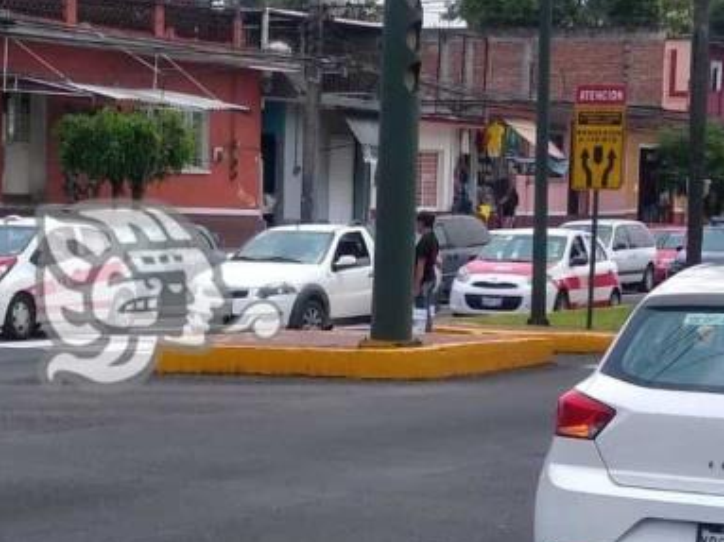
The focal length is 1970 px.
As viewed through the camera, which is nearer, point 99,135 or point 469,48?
point 99,135

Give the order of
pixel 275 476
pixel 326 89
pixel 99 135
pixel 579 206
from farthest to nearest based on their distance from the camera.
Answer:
pixel 579 206, pixel 326 89, pixel 99 135, pixel 275 476

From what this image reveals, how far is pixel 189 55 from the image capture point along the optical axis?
43408mm

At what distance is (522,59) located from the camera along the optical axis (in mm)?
69279

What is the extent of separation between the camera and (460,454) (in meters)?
14.6

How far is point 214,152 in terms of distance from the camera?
45584 millimetres

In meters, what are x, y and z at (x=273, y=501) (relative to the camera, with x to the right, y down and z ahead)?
(-0.54, 1.41, 12.01)

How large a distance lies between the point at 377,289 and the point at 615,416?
495 inches

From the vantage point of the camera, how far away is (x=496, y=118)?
56.3m

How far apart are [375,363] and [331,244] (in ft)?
22.0

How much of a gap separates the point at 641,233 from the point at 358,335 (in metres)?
17.1

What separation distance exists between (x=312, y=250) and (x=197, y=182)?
18.8m

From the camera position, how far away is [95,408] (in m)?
16.8

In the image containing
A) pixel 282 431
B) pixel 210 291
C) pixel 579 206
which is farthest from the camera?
pixel 579 206

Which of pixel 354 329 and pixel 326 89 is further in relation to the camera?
pixel 326 89

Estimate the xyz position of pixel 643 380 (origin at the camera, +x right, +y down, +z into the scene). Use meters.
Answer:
(1.16, 0.45, 8.16)

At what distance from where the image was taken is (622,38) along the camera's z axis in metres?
68.7

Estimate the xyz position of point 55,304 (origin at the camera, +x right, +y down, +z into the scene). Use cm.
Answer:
(-405, 45, 2597)

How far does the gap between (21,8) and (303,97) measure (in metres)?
9.81

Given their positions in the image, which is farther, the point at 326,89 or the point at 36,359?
the point at 326,89

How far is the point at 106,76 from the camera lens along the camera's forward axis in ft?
136

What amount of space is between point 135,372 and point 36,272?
6.87 metres

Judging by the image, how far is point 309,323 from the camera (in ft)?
84.4
